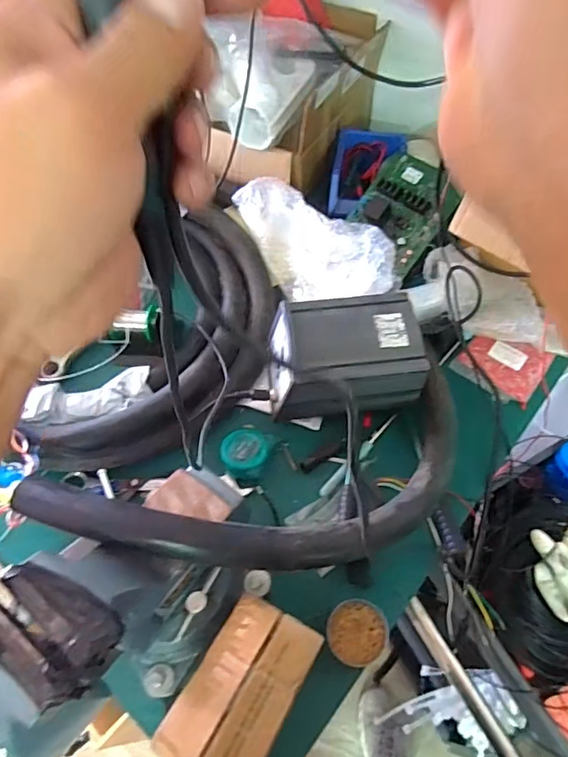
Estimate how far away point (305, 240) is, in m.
0.755
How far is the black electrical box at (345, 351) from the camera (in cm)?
65.0
